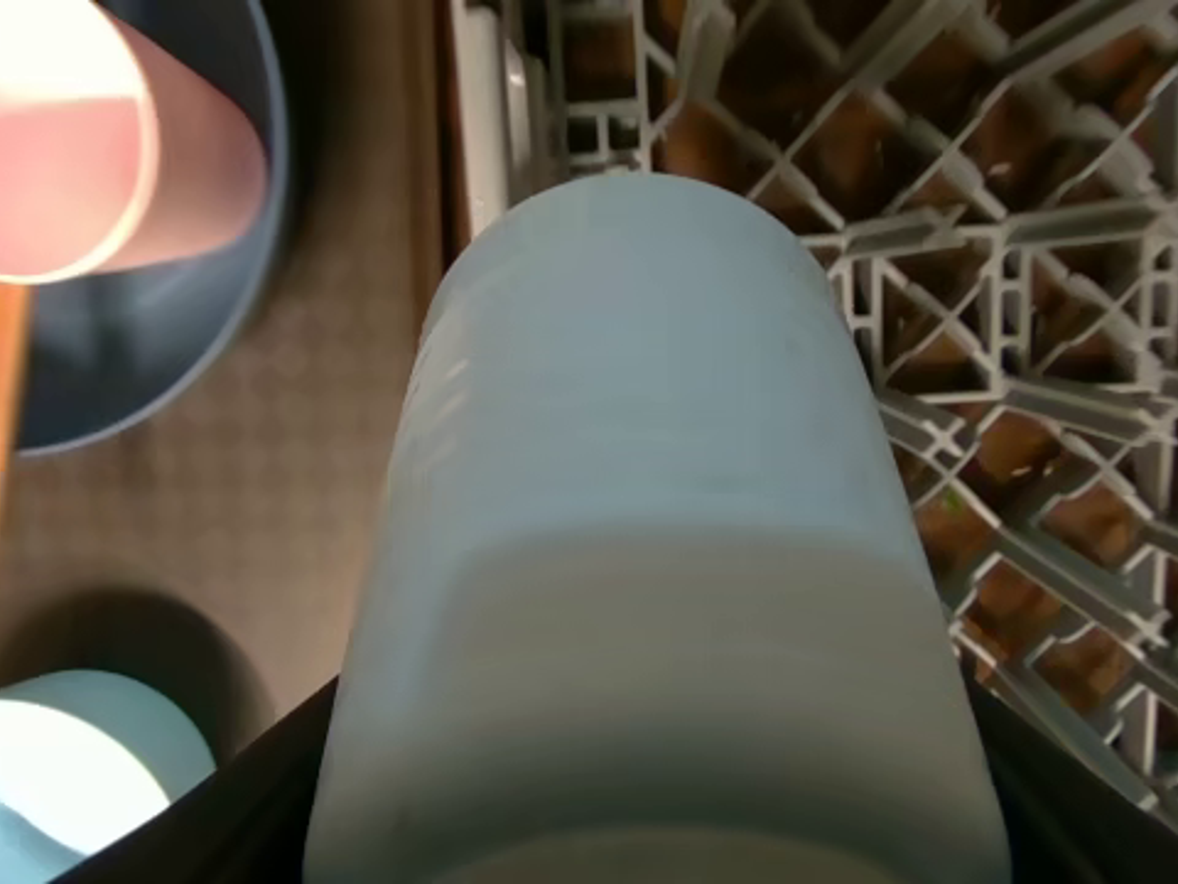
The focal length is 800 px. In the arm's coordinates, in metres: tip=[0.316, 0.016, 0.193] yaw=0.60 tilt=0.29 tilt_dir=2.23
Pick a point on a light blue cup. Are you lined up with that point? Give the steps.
Light blue cup: pixel (35, 769)
Going straight down, the gripper lands at: (633, 459)
Gap right in the image ≈ -0.243 m
Gap up in the image ≈ -0.130 m
Image right, in the arm's axes = (cos(yaw), sin(yaw)) = (cos(0.60), sin(0.60)) = (0.825, 0.565)
Image up, in the arm's axes = (-sin(yaw), cos(yaw)) = (-0.565, 0.825)
Move = gap right × image right + gap up × image up = -0.243 × (0.825, 0.565) + (-0.130) × (-0.565, 0.825) = (-0.127, -0.245) m
New position = tip + move = (0.316, 0.016) + (-0.127, -0.245) = (0.189, -0.229) m
Length of the move = √((-0.127)² + (-0.245)²) = 0.276 m
Lined up (within 0.02 m)? 0.276 ≥ 0.02, so no
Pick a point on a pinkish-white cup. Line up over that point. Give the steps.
Pinkish-white cup: pixel (57, 158)
Going straight down, the gripper lands at: (633, 459)
Gap right in the image ≈ -0.169 m
Gap up in the image ≈ 0.096 m
Image right, in the arm's axes = (cos(yaw), sin(yaw)) = (cos(0.60), sin(0.60)) = (0.825, 0.565)
Image up, in the arm's axes = (-sin(yaw), cos(yaw)) = (-0.565, 0.825)
Move = gap right × image right + gap up × image up = -0.169 × (0.825, 0.565) + 0.096 × (-0.565, 0.825) = (-0.194, -0.016) m
New position = tip + move = (0.316, 0.016) + (-0.194, -0.016) = (0.122, 0.000) m
Length of the move = √((-0.194)² + (-0.016)²) = 0.195 m
Lined up before moving (within 0.02 m)? 0.195 ≥ 0.02, so no
